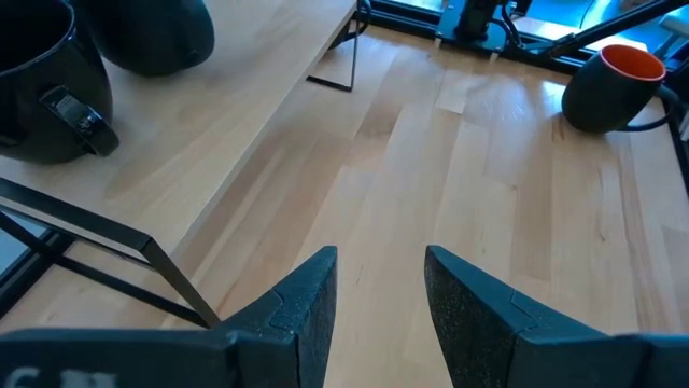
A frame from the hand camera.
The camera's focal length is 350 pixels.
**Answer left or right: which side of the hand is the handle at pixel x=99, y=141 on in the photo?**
left

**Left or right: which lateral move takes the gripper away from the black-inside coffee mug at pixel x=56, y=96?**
right

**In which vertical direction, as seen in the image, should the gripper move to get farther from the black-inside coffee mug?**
down

